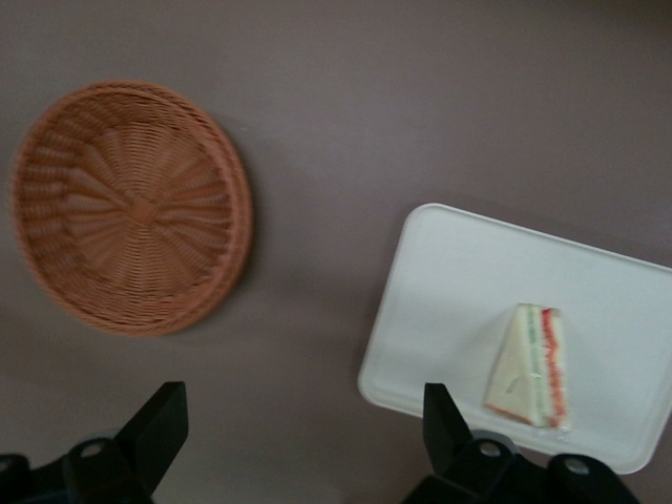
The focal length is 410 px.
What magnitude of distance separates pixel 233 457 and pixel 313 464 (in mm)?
109

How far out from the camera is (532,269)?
1.616ft

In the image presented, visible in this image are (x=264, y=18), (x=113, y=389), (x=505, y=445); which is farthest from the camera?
(x=113, y=389)

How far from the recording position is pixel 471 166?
482mm

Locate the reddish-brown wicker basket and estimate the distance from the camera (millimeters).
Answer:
[130,207], 503 millimeters

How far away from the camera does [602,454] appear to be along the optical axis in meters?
0.517

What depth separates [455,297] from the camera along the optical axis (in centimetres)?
50.3

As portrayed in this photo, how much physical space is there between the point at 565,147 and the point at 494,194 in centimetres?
9.6

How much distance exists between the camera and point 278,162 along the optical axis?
49.6 centimetres

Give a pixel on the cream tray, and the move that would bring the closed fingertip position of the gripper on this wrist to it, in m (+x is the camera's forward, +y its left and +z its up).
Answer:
[462,305], offset (0.340, -0.165, -0.007)

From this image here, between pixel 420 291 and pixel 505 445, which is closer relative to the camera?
pixel 505 445

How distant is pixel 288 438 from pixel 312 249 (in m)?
0.257

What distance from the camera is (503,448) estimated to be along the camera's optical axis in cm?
10.3

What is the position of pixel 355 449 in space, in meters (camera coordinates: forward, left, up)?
(0.539, -0.022, -0.256)

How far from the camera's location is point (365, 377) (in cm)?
51.7

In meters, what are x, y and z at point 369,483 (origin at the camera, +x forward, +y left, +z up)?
(0.544, -0.041, -0.304)

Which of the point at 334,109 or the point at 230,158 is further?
the point at 334,109

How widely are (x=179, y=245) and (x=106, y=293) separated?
0.372 feet

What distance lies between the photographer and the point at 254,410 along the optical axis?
540 millimetres

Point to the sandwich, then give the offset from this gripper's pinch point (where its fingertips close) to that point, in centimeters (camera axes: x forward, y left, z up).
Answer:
(532, 366), offset (29.6, -23.2, -7.2)
